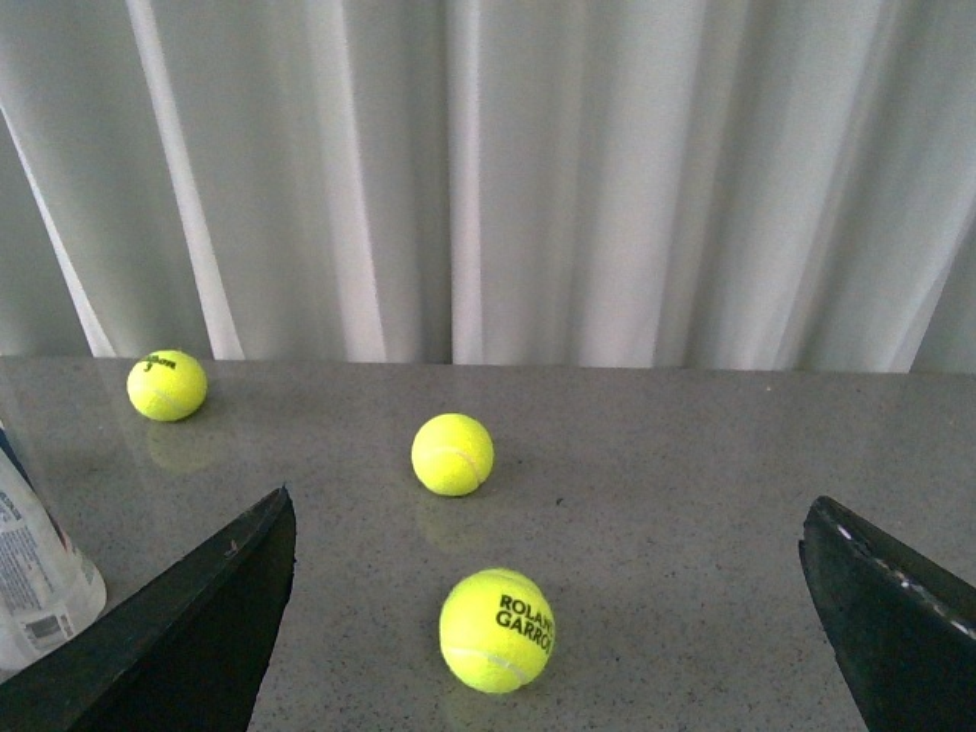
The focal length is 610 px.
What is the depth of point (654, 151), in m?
0.58
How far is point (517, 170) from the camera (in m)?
0.60
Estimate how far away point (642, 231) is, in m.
0.62
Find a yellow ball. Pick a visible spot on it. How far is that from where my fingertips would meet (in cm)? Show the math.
Where the fingertips would meet: at (536, 509), depth: about 10.0 cm
Yellow ball: at (496, 616), depth: about 33.2 cm
Forward = object depth - fingertip depth = 33.2 - 10.0 = 23.2 cm
Right of the fingertips: about -0.4 cm
Down from the fingertips: about 11.1 cm
Total distance = sqrt(forward^2 + right^2 + down^2) = sqrt(23.2^2 + (-0.4)^2 + 11.1^2) = 25.7 cm
